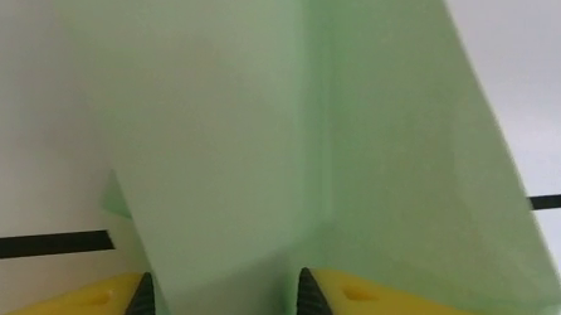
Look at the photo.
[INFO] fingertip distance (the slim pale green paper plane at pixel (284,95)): 1.8 inches
